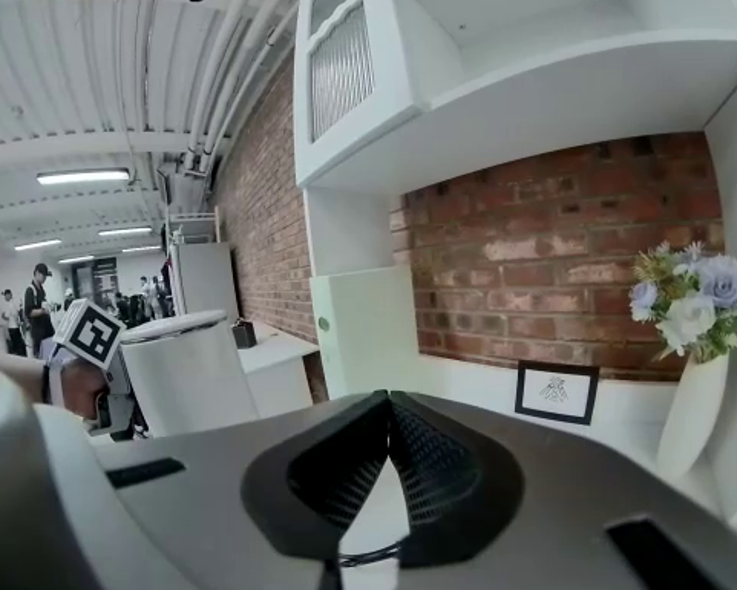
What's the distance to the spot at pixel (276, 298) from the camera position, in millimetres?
1539 millimetres.
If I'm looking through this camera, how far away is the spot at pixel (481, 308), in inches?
21.1 inches.
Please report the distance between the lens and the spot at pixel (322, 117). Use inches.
14.0 inches.
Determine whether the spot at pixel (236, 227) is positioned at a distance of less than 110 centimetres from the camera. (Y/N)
N.
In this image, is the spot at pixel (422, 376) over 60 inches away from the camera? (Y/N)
N.
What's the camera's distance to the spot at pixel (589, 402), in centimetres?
30.2 centimetres.
